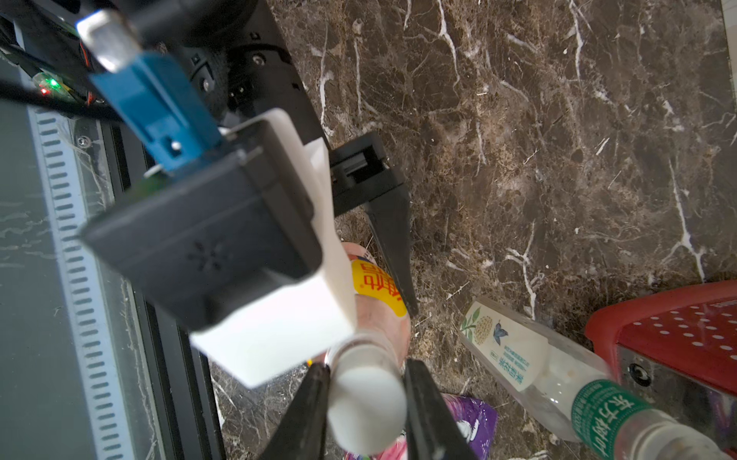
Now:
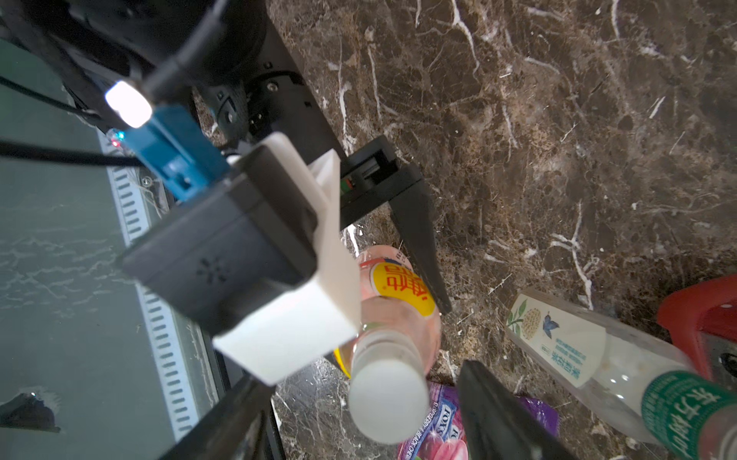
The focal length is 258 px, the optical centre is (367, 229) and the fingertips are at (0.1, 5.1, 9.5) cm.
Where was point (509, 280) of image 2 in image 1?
[466, 287]
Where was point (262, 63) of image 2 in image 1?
[248, 32]
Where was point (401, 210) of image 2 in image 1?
[382, 211]
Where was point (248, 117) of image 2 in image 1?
[228, 88]
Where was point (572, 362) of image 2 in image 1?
[516, 368]
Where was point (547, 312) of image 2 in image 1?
[498, 320]
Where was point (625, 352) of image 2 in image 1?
[561, 361]
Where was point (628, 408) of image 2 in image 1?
[559, 411]
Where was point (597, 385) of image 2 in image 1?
[535, 389]
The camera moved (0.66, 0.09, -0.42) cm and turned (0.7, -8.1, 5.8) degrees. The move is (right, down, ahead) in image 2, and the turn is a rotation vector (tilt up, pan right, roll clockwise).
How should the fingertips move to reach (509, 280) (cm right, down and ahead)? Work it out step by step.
In image 1: (466, 287)
Lens distortion: small
With the camera's turn undone = (466, 287) rotated by (-0.7, 8.1, -5.8) degrees = (517, 282)
Parallax in x = 517 - 509 = 8 px, too small to triangulate
Depth by eye ≈ 29.7 cm
Right of the camera ≈ 16.3 cm
Down from the camera ≈ 5.5 cm
Offset = (right, down, depth) - fingertips = (16.3, 5.5, 29.7) - (0.1, 5.1, 9.5) = (16.2, 0.4, 20.2) cm
If I closed now, would that point be between the fingertips? no
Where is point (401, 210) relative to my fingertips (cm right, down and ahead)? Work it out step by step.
In image 1: (382, 211)
Lens distortion: small
With the camera's turn undone = (382, 211) rotated by (-0.7, 8.1, -5.8) degrees = (417, 211)
Parallax in x = 417 - 401 = 16 px
Pixels from centre = 417 - 367 = 50 px
Depth = (focal length · move right - pixels from centre · move ahead) / parallax = (258 · 0.66 - 50 · (-0.42)) / 16 = (170.28 - (-21)) / 16 = 191.28 / 16 = 12.0 cm
Right of the camera = (x - centre x) · depth / focal length = (401 - 367) · 12.0 / 258 = 1.6 cm
Down from the camera = (y - centre y) · depth / focal length = (210 - 229) · 12.0 / 258 = -0.9 cm
Offset = (right, down, depth) - fingertips = (1.6, -0.9, 12.0) - (0.1, 5.1, 9.5) = (1.5, -6.0, 2.5) cm
If I closed now, would that point be between the fingertips? no
